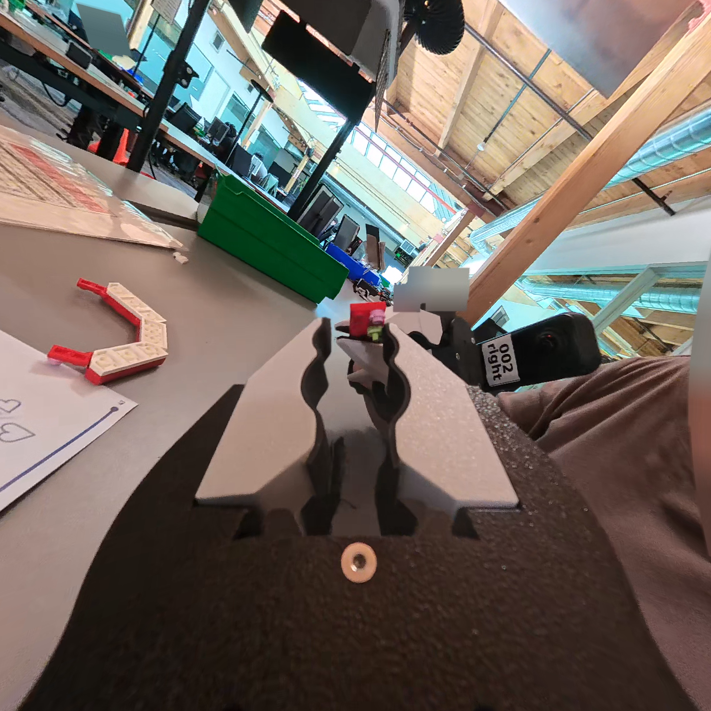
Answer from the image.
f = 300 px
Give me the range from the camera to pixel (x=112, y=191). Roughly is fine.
16 inches.
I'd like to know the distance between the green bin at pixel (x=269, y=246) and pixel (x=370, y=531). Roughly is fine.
19 inches.
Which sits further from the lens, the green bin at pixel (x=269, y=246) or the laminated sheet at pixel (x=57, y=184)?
The green bin.
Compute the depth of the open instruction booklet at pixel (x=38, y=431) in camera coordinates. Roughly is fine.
5 inches.
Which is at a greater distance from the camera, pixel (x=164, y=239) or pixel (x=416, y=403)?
Pixel (x=164, y=239).
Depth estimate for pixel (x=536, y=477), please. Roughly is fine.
3 inches.
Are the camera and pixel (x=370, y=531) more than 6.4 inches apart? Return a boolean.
True
